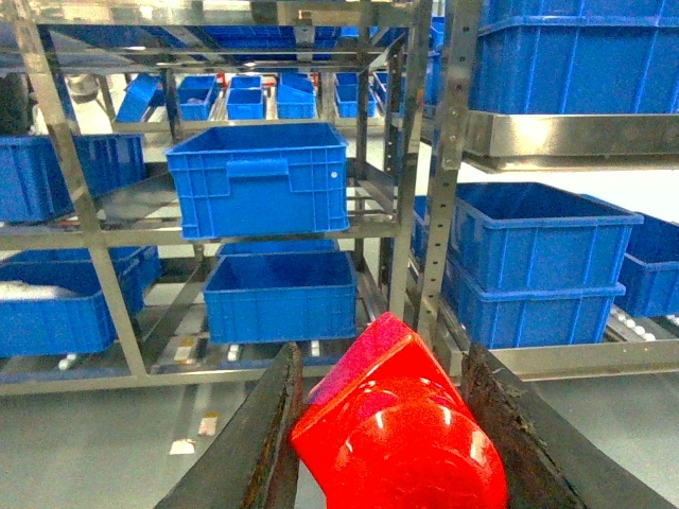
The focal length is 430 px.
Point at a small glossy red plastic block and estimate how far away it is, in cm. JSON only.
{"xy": [387, 437], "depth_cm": 6.8}
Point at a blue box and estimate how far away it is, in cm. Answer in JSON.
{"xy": [270, 297], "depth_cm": 116.1}
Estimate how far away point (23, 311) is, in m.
1.11
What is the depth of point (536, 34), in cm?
69.8
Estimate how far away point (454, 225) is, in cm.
112.0
